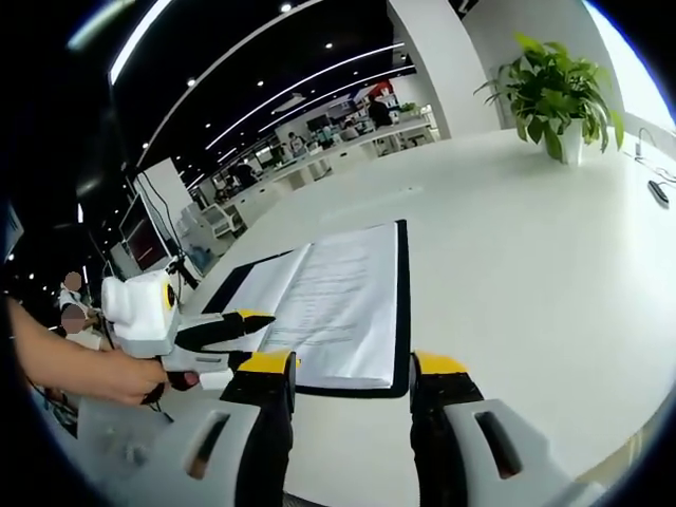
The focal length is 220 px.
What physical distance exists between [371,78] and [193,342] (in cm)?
699.4

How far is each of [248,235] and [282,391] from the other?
2.839ft

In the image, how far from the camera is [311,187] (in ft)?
3.448

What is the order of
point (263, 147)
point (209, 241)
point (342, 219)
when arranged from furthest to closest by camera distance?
1. point (263, 147)
2. point (209, 241)
3. point (342, 219)

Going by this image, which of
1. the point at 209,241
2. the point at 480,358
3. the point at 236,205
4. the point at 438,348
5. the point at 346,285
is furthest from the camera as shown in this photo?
the point at 209,241

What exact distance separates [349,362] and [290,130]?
6.443m

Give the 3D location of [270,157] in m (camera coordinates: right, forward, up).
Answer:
(-2.022, 5.241, 2.658)

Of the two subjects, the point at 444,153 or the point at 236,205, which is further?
the point at 236,205

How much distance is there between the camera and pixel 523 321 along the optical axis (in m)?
0.160

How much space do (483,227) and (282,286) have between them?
345 millimetres

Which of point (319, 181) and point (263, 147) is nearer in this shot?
point (319, 181)

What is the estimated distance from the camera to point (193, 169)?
13.959ft

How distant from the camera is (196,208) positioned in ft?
10.318

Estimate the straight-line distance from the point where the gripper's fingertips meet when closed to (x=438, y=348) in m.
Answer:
0.106

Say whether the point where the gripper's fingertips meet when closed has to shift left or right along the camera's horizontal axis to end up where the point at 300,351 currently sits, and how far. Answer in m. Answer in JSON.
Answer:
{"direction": "left", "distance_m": 0.058}

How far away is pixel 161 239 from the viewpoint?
0.492m

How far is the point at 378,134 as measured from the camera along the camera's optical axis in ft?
8.004

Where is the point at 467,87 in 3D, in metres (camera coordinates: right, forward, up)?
(1.390, 1.726, 1.984)

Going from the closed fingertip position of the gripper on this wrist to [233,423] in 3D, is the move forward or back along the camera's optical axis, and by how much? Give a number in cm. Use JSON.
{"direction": "back", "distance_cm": 8.1}

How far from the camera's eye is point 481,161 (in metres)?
0.518

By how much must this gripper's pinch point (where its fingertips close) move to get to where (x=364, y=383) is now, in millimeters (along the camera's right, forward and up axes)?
(12, 55, -53)

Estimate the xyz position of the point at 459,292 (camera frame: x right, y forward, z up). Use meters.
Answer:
(0.127, 0.228, -0.038)

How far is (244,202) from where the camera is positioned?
2.677m

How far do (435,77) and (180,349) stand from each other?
291.8 cm

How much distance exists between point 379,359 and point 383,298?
3.23 inches

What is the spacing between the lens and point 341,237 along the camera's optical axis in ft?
1.413

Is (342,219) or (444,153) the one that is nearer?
(342,219)
